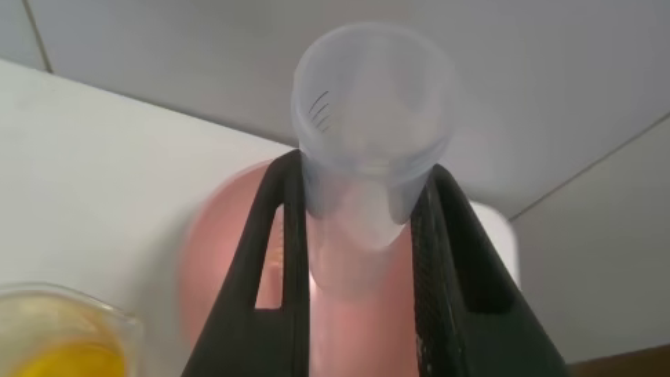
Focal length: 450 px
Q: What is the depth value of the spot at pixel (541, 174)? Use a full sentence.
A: The spot at pixel (541, 174) sits 347 millimeters from the camera.
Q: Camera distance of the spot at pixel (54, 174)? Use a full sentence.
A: The estimated depth of the spot at pixel (54, 174) from the camera is 286 millimeters.
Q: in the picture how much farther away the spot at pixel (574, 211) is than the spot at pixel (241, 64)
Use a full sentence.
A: The distance from the camera to the spot at pixel (574, 211) exceeds that to the spot at pixel (241, 64) by 80 millimeters.
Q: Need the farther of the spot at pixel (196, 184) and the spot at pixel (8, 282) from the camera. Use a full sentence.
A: From the camera's viewpoint, the farther of the spot at pixel (196, 184) and the spot at pixel (8, 282) is the spot at pixel (196, 184).
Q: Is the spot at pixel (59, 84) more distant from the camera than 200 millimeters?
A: Yep
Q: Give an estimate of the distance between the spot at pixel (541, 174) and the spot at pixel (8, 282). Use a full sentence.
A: distance from the spot at pixel (541, 174) to the spot at pixel (8, 282) is roughly 365 millimeters
